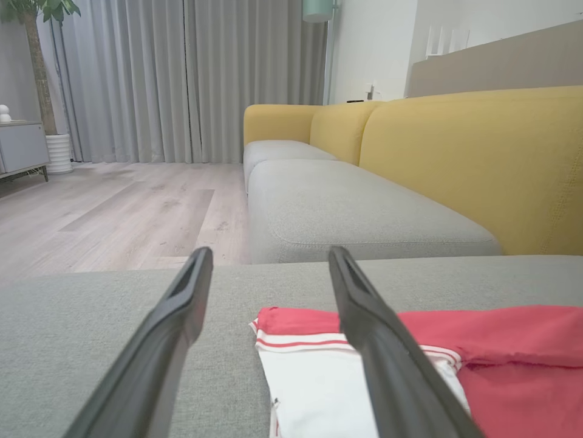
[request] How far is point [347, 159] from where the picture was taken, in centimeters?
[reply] ~177 centimeters
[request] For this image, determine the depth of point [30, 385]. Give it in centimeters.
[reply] ~21 centimeters
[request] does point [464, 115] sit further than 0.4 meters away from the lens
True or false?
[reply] True
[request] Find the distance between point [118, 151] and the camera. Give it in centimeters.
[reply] ~332 centimeters
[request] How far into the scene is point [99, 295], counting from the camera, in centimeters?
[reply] ~34 centimeters
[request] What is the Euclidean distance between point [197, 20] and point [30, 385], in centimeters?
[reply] ~365 centimeters
